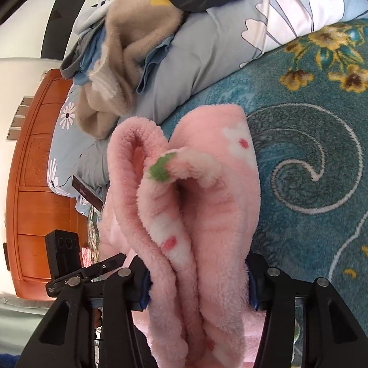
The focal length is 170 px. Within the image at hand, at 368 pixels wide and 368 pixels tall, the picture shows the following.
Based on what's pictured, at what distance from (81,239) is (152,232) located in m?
1.080

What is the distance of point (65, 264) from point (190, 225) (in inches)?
9.22

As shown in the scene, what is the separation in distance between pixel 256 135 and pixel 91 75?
0.771 ft

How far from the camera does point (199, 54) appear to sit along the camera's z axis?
15.9 centimetres

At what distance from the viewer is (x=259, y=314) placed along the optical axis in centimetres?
6.3

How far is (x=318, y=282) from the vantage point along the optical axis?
5.4 cm

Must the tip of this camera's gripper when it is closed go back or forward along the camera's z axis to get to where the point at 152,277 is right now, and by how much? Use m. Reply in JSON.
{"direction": "back", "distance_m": 0.054}

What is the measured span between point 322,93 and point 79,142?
2.688ft

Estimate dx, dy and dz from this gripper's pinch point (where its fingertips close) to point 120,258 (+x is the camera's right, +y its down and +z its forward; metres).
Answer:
(-0.092, 0.047, 0.066)

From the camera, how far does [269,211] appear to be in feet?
0.398

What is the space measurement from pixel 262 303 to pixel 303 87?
0.152 m

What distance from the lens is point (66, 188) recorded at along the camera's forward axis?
68.4cm

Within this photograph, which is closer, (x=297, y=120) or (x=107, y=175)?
(x=297, y=120)

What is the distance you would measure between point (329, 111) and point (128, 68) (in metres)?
0.284

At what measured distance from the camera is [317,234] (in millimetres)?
88

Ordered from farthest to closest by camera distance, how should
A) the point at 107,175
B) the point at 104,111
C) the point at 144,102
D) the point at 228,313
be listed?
the point at 107,175
the point at 104,111
the point at 144,102
the point at 228,313

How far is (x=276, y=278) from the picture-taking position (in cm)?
6.5

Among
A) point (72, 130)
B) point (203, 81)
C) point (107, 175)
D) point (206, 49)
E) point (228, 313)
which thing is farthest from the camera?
point (72, 130)

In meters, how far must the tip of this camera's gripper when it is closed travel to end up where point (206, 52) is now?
0.194

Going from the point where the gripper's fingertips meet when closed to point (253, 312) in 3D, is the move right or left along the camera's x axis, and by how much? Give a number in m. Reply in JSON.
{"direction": "right", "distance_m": 0.023}

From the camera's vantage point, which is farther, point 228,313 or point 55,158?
point 55,158

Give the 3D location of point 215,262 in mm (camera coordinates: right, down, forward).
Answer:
(14, 35, 70)

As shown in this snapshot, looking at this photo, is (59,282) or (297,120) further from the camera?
(59,282)

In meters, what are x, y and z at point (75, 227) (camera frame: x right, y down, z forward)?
(-0.670, 0.250, 0.891)

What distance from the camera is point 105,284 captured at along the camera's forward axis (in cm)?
6.6

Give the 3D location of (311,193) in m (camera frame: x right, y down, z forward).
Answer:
(0.086, 0.005, 0.096)

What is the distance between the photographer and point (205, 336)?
2.72 inches
